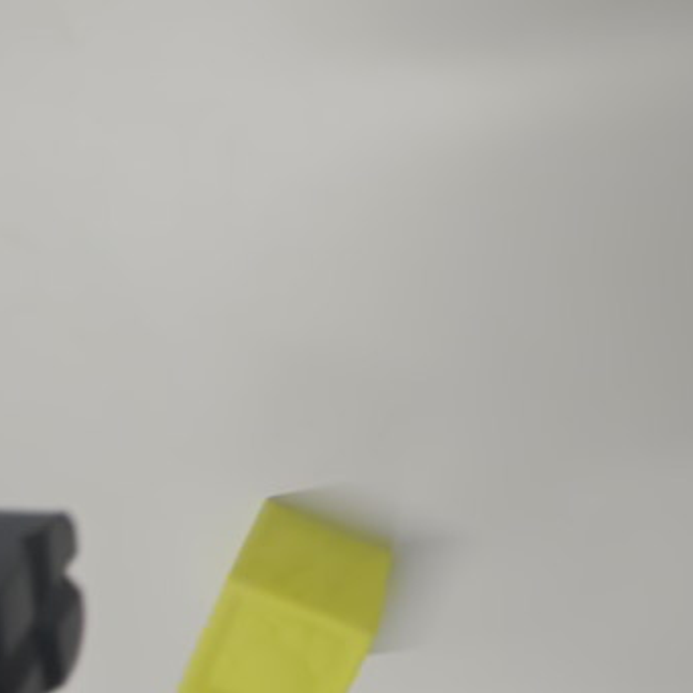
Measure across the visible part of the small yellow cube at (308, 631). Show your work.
Actual size: about 5.4 cm
Edge pixels: (221, 595), (366, 655)
Size in pixels = sqrt((366 - 221)^2 + (655 - 595)^2) = 157 px
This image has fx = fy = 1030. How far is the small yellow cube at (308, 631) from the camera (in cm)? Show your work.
Depth = focal length * actual size / size in pixels = 1030 * 5.4 / 157 = 35.4 cm
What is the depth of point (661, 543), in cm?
40.4
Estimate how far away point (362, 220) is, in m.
0.372
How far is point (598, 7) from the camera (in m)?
0.349
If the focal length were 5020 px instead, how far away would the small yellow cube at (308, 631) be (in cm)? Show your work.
Depth = focal length * actual size / size in pixels = 5020 * 5.4 / 157 = 172.7 cm
